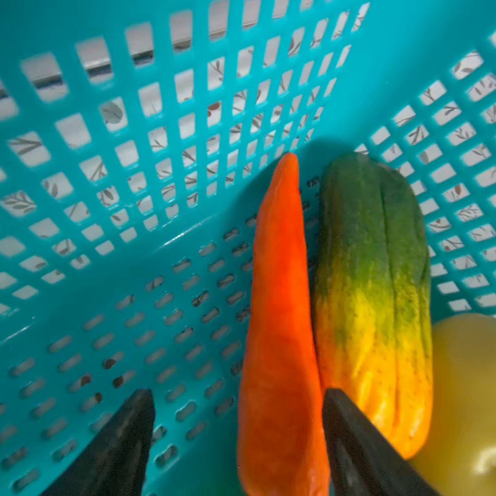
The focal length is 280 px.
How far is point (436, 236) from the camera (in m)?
0.146
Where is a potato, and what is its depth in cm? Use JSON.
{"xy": [487, 408], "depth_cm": 10.7}
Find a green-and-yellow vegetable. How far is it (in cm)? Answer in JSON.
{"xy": [371, 279], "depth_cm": 11.1}
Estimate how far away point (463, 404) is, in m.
0.109
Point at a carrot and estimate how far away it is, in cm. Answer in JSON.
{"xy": [277, 321], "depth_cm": 11.2}
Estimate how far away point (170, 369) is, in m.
0.128
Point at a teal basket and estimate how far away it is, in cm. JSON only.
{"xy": [36, 223], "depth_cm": 8.4}
